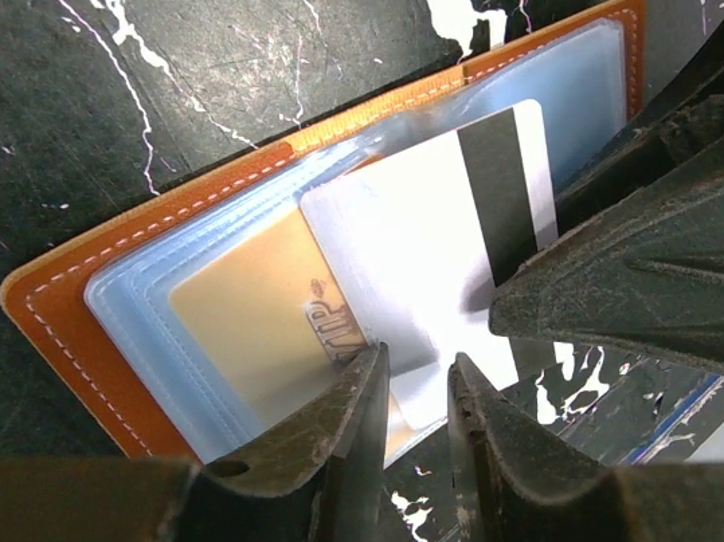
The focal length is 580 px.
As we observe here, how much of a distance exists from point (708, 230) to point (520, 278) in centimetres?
4.0

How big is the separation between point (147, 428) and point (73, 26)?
0.258ft

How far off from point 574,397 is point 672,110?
13.4 cm

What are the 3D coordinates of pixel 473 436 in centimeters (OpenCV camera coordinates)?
(1.7, 2.5, 8.7)

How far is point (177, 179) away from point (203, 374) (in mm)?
42

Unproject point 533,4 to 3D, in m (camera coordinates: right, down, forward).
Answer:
(0.042, -0.065, 0.138)

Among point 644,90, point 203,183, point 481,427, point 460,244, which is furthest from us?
point 644,90

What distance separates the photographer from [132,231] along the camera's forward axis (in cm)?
11.2

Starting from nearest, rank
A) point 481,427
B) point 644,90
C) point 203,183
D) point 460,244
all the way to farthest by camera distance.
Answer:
1. point 481,427
2. point 203,183
3. point 460,244
4. point 644,90

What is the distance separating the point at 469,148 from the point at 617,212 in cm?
3.4

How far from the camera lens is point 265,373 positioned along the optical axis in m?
0.14

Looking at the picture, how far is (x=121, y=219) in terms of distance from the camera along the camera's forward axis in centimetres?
11.1

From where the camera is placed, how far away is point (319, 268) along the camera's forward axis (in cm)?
13.2

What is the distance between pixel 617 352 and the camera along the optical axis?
230mm

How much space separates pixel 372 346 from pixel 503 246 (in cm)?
4.0

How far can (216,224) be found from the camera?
0.12 m

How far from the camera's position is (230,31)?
0.11 metres

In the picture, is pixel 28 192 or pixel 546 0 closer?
pixel 28 192

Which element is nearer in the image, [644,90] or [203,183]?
[203,183]

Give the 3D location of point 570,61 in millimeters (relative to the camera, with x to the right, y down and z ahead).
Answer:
(53, -54, 144)

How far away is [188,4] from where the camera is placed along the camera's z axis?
103 mm

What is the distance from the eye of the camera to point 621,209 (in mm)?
118

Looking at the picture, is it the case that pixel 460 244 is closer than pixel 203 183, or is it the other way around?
pixel 203 183
